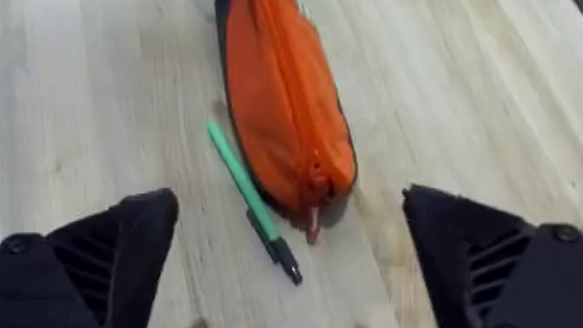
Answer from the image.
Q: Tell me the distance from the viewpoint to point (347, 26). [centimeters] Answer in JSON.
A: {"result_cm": 47.8}
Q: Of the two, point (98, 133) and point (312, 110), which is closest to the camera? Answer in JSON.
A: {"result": "point (312, 110)"}
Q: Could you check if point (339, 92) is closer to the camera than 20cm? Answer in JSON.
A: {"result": false}
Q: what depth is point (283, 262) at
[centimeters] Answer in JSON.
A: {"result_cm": 35.6}
